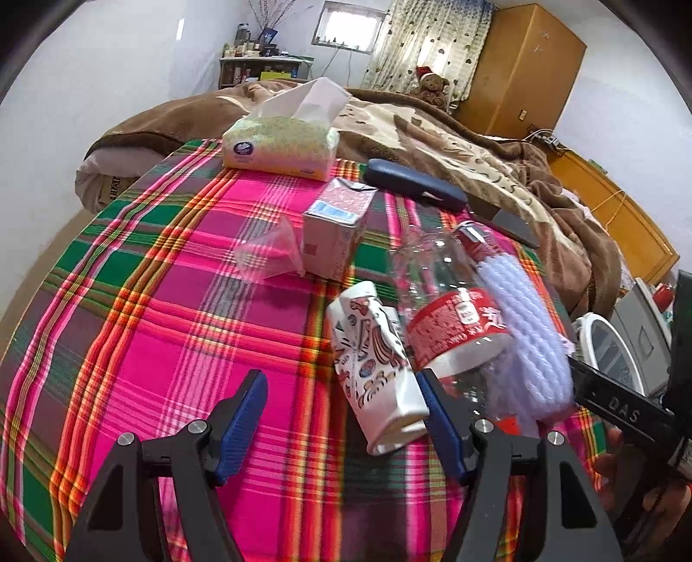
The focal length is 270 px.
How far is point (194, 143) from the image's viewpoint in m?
0.309

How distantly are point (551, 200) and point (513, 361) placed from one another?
111.5 centimetres

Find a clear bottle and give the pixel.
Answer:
[441, 298]

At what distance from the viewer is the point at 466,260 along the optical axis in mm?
164

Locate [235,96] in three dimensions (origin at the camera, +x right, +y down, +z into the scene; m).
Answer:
(-0.321, -0.615, 0.565)

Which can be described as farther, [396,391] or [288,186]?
[288,186]

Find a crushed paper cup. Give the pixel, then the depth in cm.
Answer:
[376, 368], 11.3 cm

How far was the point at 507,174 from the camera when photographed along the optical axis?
2.858 ft

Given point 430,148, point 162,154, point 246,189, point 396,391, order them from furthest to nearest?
point 430,148 → point 162,154 → point 246,189 → point 396,391

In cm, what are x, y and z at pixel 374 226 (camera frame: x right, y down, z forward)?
(3.2, -7.7, 25.7)

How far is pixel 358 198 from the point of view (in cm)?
18.4

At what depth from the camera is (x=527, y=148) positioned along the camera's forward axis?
110.5cm

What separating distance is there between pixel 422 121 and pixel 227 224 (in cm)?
133.8

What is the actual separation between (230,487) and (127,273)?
0.544 ft

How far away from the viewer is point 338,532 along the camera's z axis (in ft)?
0.309

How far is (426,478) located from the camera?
0.395 ft

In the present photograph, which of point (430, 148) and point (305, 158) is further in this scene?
point (430, 148)

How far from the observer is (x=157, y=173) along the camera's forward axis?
0.246 m

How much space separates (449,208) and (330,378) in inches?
11.28
